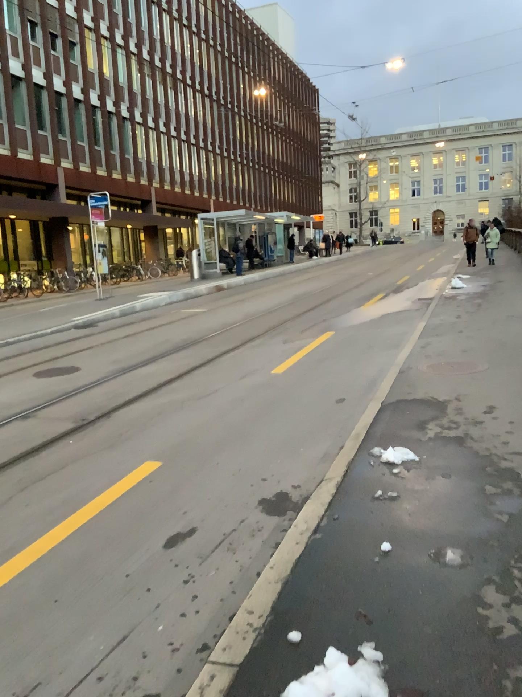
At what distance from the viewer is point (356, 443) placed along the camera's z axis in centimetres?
427

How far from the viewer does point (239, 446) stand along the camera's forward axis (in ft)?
15.4

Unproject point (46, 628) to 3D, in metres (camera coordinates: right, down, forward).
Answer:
(-0.95, 1.28, 2.59)

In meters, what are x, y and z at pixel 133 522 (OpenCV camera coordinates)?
(-0.77, 1.10, 3.53)

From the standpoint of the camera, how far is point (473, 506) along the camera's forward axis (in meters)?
3.12

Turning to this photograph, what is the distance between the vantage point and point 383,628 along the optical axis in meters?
2.24

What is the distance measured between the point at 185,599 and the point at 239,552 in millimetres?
442

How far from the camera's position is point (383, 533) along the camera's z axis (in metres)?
2.95

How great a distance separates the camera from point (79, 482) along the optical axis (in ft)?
13.8

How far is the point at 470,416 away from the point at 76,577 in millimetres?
3172

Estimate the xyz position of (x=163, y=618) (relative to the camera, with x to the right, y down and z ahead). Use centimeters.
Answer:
(-43, 124, 259)

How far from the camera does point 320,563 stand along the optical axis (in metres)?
2.75

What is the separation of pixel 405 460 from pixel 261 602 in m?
1.68

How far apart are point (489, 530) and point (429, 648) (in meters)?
0.91

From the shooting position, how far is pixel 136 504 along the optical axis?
3.79m

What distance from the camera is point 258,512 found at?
11.6ft
